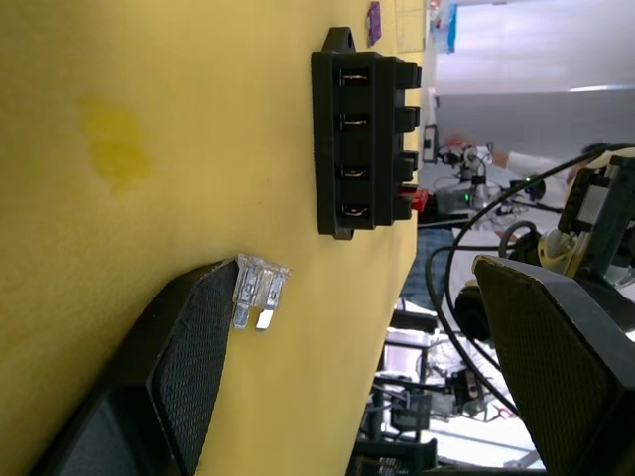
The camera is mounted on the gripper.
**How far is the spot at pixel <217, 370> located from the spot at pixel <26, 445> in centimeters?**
3.6 centimeters

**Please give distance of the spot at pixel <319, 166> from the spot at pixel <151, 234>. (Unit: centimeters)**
8.8 centimeters

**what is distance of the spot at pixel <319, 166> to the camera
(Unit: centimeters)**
15.3 centimeters

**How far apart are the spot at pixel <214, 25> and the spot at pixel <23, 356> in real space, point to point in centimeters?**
7.5 centimeters

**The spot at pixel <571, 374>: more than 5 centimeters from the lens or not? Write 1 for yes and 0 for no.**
1

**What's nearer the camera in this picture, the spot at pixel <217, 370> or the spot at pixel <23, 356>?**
the spot at pixel <23, 356>

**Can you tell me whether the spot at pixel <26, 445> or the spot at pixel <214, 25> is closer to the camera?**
the spot at pixel <26, 445>

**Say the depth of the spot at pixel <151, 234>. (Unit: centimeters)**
7.5 centimeters

